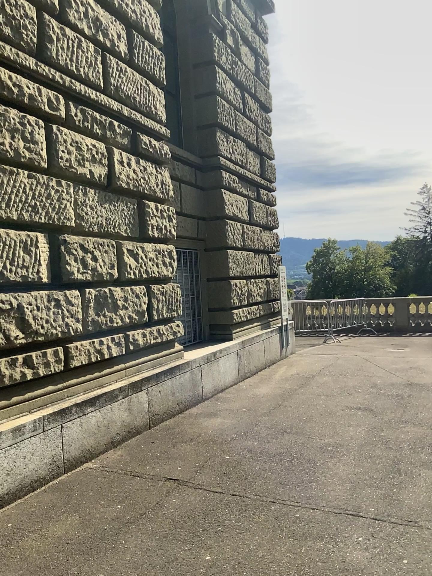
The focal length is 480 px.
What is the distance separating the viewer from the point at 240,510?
328 cm

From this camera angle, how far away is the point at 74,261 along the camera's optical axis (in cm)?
455

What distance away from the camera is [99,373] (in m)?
4.76

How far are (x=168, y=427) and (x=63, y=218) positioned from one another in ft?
7.76

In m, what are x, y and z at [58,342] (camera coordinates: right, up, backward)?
(-1.39, -0.54, -4.25)

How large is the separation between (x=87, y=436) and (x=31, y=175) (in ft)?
7.65

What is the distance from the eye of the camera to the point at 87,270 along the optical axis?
472 centimetres

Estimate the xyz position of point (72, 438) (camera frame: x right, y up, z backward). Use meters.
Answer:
(-1.22, -1.34, -4.10)

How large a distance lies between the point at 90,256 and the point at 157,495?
7.69ft

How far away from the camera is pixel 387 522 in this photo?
3070 millimetres

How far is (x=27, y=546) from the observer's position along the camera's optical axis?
2900 mm

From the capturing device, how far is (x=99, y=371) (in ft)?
15.7

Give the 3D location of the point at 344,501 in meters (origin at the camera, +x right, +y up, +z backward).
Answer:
(0.90, -1.54, -3.34)

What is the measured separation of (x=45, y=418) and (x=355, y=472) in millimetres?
2541

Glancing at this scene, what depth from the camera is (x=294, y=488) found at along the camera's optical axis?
3.57 metres

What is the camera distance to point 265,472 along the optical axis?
385cm

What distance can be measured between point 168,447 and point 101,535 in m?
1.48
